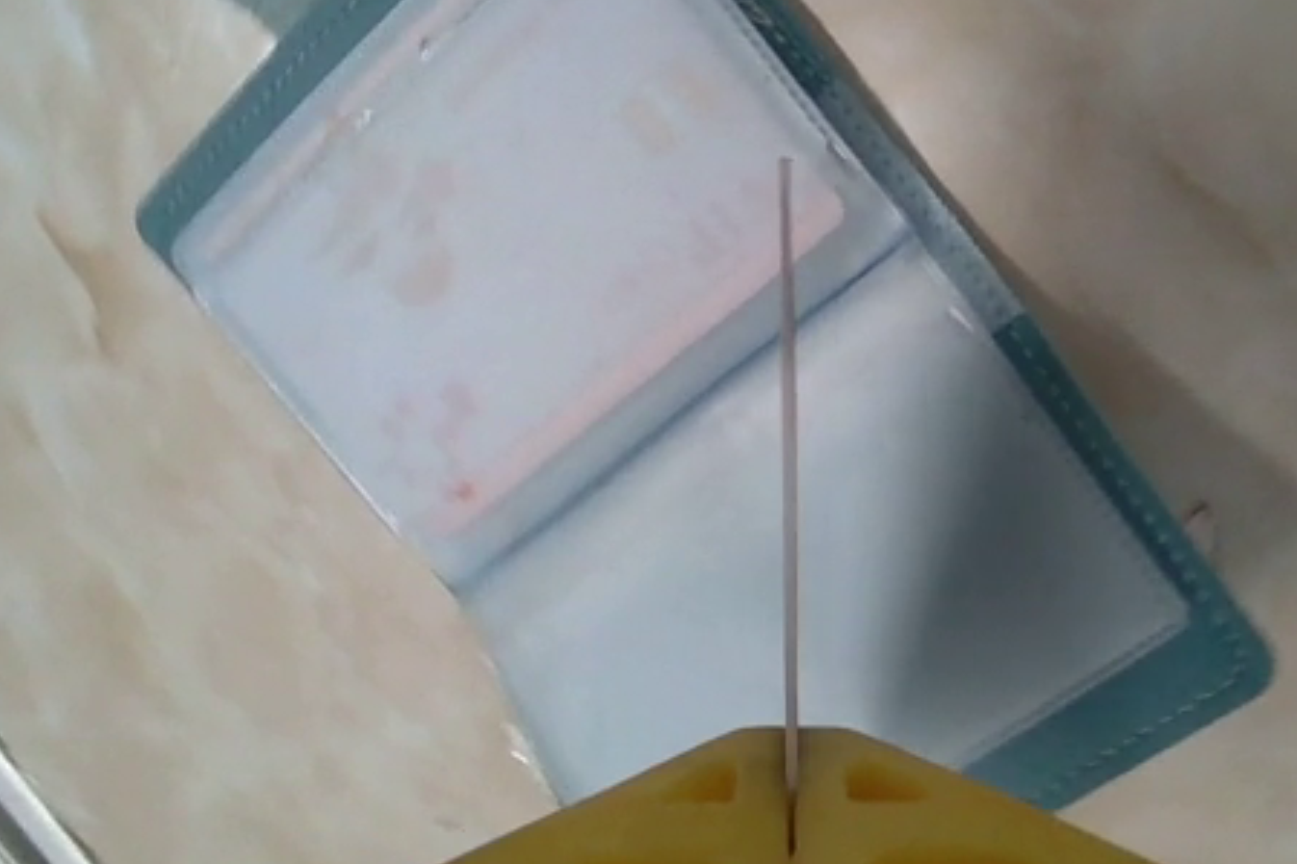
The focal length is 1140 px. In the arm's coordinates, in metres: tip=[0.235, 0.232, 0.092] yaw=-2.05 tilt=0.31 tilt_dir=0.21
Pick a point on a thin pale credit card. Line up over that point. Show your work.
Thin pale credit card: at (790, 466)
Going straight down, the gripper lands at: (887, 516)
Error right in the image: about -0.014 m
Error up in the image: about 0.005 m
Image right, in the arm's axes = (cos(yaw), sin(yaw)) = (cos(-2.05), sin(-2.05)) = (-0.461, -0.887)
Image up, in the arm's axes = (-sin(yaw), cos(yaw)) = (0.887, -0.461)
Move = error right * image right + error up * image up = -0.014 * (-0.461, -0.887) + 0.005 * (0.887, -0.461) = (0.011, 0.010) m
Target = tip + move = (0.235, 0.232) + (0.011, 0.010) = (0.246, 0.242) m
Distance to move = sqrt(0.011^2 + 0.010^2) = 0.015 m
Already lined up (within 0.02 m)? 0.015 < 0.02, so yes
